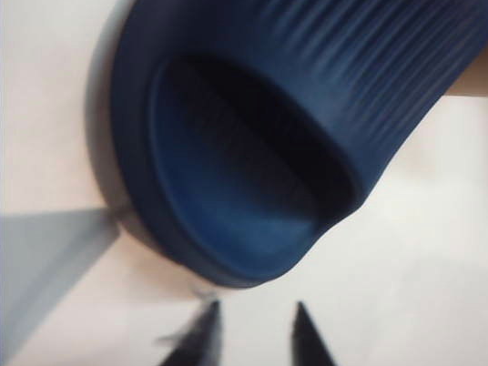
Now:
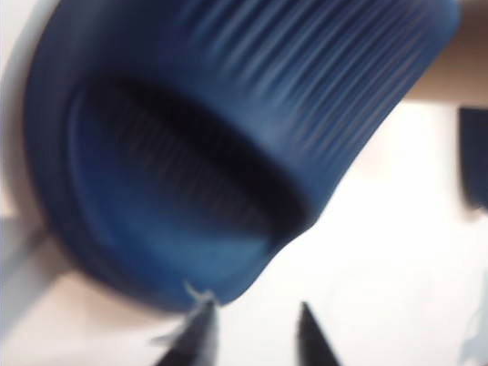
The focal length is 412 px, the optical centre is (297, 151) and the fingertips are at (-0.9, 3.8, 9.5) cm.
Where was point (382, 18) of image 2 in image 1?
out of view
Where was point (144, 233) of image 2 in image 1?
[205, 203]
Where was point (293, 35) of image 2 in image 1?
[353, 13]
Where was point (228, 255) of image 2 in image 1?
[277, 232]
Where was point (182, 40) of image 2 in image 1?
[252, 19]
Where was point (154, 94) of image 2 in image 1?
[224, 71]
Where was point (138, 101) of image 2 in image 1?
[208, 79]
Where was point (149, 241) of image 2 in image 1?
[209, 212]
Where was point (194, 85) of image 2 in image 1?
[261, 61]
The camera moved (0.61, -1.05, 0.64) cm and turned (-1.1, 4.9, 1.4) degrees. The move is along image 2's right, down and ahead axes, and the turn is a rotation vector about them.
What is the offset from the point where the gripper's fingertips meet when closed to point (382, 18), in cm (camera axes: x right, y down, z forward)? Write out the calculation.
In image 1: out of view, so can't triangulate
Estimated depth ~ 13.4 cm
Right of the camera = (x - centre x) * depth / focal length = (382 - 297) * 13.4 / 412 = 2.8 cm
Down from the camera = (y - centre y) * depth / focal length = (18 - 151) * 13.4 / 412 = -4.3 cm
From the fingertips = (right, down, depth) - fingertips = (2.8, -4.3, 13.4) - (-0.9, 3.8, 9.5) = (3.7, -8.1, 3.9) cm
Is that point where the fingertips would close? no
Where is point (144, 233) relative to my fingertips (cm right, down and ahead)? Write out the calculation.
In image 1: (205, 203)
Lens distortion: small
Without the rotation = (205, 203) rotated by (1.1, -4.9, -1.4) degrees = (169, 199)
Disparity in y = 199 - 233 = -34 px
Pixels from centre = 199 - 151 = 48 px
Depth = (focal length * move down - pixels from centre * move ahead) / disparity = (412 * (-1.05) - 48 * 0.64) / (-34) = (-432.6 - 30.72) / (-34) = -463.32 / (-34) = 13.6 cm
Right of the camera = (x - centre x) * depth / focal length = (144 - 297) * 13.6 / 412 = -5.1 cm
Down from the camera = (y - centre y) * depth / focal length = (233 - 151) * 13.6 / 412 = 2.7 cm
From the fingertips = (right, down, depth) - fingertips = (-5.1, 2.7, 13.6) - (-0.9, 3.8, 9.5) = (-4.2, -1.1, 4.1) cm
Is that point where the fingertips would close? no
